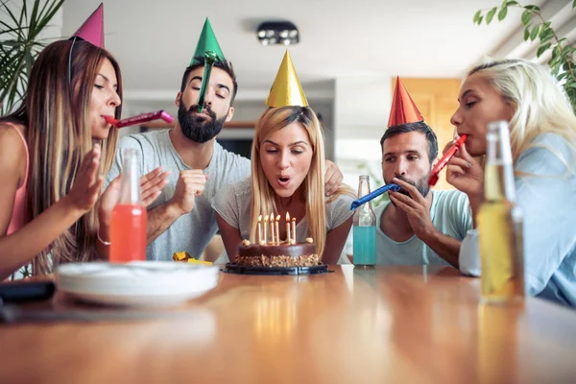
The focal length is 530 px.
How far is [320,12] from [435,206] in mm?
2511

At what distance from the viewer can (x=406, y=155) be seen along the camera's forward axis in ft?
6.94

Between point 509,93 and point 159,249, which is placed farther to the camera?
point 159,249

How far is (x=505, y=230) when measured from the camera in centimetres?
73

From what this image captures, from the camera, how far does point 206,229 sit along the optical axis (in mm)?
2330

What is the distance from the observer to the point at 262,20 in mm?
4371

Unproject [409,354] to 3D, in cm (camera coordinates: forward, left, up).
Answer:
(51, -12, -16)

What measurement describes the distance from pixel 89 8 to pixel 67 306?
3916 mm

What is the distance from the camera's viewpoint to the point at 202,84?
7.38 feet

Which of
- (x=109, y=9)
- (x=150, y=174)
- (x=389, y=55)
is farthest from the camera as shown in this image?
(x=389, y=55)

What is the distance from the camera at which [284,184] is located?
6.44ft

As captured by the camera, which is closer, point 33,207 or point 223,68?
point 33,207

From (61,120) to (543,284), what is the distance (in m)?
1.39

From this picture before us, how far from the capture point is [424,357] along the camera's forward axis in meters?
0.49

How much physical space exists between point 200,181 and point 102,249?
375mm

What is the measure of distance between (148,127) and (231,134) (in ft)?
4.02

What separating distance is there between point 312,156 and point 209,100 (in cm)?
58

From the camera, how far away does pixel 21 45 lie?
251 cm

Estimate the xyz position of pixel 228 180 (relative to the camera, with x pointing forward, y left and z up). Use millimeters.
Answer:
(2379, 271, 54)

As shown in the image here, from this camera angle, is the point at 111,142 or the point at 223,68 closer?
the point at 111,142

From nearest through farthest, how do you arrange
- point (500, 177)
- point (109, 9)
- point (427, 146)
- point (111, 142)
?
point (500, 177)
point (111, 142)
point (427, 146)
point (109, 9)

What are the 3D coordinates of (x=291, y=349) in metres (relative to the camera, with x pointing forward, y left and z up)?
(0.52, 0.00, -0.16)

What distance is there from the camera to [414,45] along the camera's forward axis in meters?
4.95
